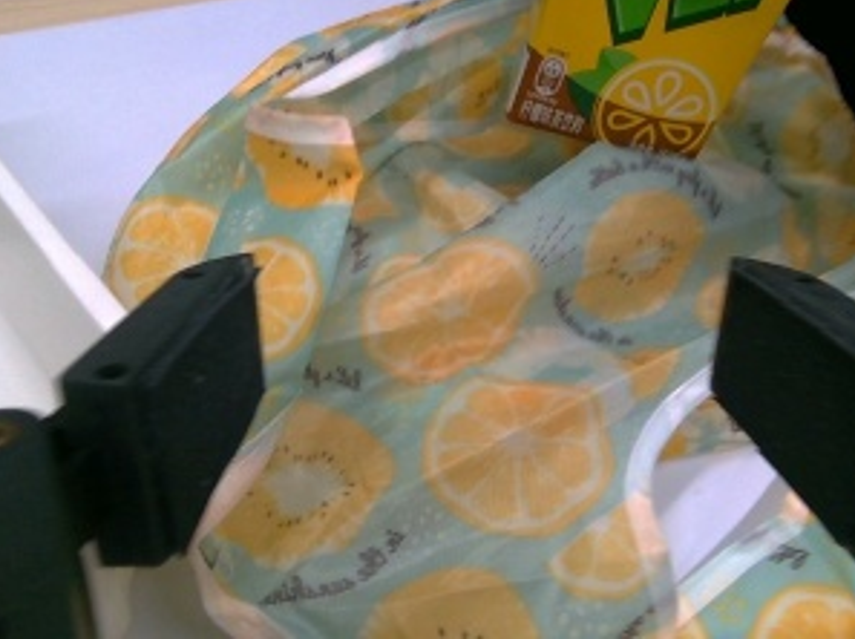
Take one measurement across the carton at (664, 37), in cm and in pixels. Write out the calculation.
True size ~ 6.6 cm
Opposite edges: (536, 15), (754, 53)
Apparent size = sqrt((754 - 536)**2 + (53 - 15)**2) = 221 px
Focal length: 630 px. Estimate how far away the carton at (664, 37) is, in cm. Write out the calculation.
Distance from the camera = focal length * true size / apparent size = 630 * 6.6 / 221 = 18.8 cm
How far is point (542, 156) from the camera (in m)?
0.231
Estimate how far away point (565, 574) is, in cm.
14.9
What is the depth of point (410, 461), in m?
0.160
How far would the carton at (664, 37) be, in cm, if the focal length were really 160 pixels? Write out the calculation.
Distance from the camera = focal length * true size / apparent size = 160 * 6.6 / 221 = 4.8 cm
